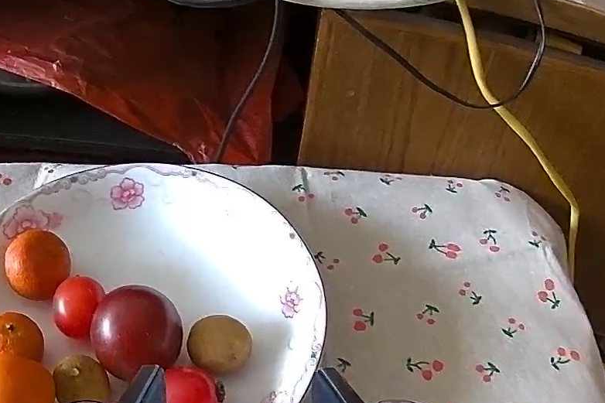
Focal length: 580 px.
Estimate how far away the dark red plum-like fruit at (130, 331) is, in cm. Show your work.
Physical size ≈ 3.9 cm
Edges: (90, 345), (179, 315)
Size in pixels = √((179 - 90)² + (345 - 315)²) = 94 px
Depth = focal length · physical size / size in pixels = 580 · 3.9 / 94 = 24.1 cm
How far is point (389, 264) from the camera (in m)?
0.299
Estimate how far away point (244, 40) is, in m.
0.453
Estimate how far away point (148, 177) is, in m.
0.301
